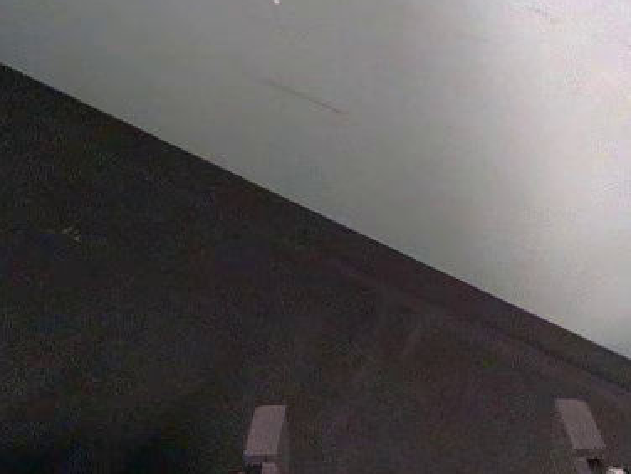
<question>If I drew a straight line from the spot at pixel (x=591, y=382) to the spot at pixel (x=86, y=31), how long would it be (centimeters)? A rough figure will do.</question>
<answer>roughly 71 cm</answer>
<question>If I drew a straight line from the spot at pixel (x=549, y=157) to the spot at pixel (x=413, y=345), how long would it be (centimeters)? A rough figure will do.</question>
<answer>roughly 39 cm</answer>
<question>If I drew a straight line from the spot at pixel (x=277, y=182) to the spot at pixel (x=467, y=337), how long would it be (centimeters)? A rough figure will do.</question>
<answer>roughly 47 cm</answer>
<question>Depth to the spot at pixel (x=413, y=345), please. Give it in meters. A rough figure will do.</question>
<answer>Depth: 0.36 m.</answer>
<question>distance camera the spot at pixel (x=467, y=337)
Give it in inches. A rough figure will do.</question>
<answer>About 15 in from the camera.</answer>
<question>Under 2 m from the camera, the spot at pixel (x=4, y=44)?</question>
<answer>Yes.</answer>
